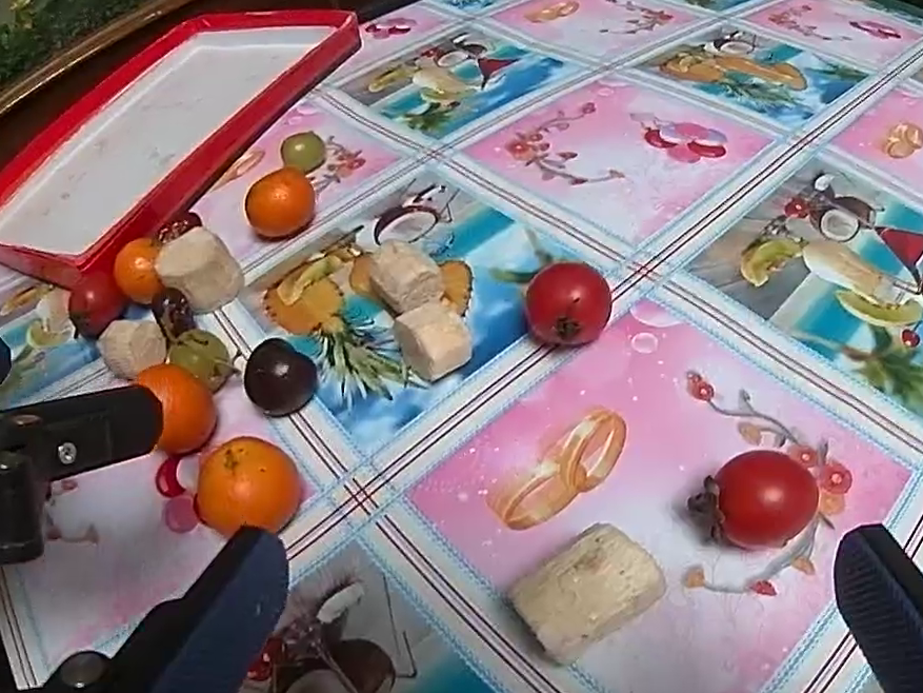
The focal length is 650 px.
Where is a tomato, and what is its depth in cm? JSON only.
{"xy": [568, 298], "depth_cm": 22.2}
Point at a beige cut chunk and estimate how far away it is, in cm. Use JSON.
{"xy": [405, 275], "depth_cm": 24.2}
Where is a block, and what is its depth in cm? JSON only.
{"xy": [604, 578], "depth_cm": 15.3}
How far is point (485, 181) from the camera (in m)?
0.32
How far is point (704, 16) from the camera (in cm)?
46.2
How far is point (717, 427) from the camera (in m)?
0.21
